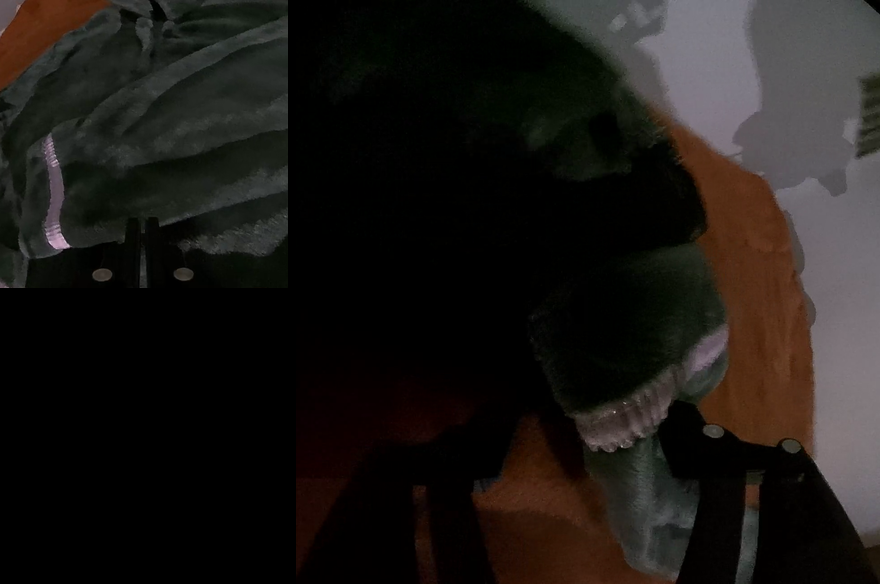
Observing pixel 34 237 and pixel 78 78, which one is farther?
pixel 78 78

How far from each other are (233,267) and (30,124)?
0.325 m

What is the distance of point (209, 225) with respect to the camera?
0.563ft

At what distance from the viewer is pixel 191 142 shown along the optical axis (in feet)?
0.656

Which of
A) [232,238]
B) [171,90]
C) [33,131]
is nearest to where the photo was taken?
[232,238]

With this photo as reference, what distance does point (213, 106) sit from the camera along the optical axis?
206 mm

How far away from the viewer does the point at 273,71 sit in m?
0.198

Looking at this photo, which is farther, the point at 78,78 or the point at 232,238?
the point at 78,78

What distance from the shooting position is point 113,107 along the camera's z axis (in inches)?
9.93

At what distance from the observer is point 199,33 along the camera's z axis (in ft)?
0.923

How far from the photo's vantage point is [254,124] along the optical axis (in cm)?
18.1

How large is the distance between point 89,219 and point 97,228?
0.013 meters

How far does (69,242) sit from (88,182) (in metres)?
0.058

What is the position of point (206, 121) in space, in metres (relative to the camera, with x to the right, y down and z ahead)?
(0.051, -0.019, 0.201)

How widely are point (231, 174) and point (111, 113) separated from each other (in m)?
0.133

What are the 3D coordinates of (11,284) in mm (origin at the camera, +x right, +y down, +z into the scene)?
(-148, 154, 217)

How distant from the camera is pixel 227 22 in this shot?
0.886 ft

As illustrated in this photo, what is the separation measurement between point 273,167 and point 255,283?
3.23 inches

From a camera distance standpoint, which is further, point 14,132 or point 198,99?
point 14,132

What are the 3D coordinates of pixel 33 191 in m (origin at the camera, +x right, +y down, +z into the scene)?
(-0.122, 0.051, 0.252)

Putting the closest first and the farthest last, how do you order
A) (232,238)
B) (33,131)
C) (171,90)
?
(232,238), (171,90), (33,131)

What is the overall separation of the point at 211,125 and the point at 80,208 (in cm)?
13.3

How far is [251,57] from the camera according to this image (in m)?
0.218
